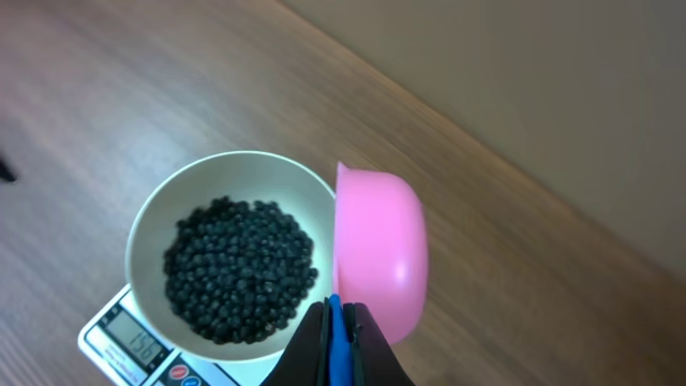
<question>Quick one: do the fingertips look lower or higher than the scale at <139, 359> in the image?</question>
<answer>higher</answer>
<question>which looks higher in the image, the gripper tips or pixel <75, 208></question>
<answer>pixel <75, 208></answer>
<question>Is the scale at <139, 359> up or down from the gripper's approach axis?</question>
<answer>down</answer>
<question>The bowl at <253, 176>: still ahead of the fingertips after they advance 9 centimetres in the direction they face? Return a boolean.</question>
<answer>true</answer>
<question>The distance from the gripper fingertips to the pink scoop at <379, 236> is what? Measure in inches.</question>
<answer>1.5 inches</answer>
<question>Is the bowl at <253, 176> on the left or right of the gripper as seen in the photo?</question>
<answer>left</answer>
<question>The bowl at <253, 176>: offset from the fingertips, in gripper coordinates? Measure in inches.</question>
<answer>left: 3.2 inches, down: 2.0 inches, forward: 9.0 inches</answer>
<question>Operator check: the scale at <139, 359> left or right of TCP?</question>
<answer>left</answer>
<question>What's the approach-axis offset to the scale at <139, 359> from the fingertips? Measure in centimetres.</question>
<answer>13.7 centimetres</answer>
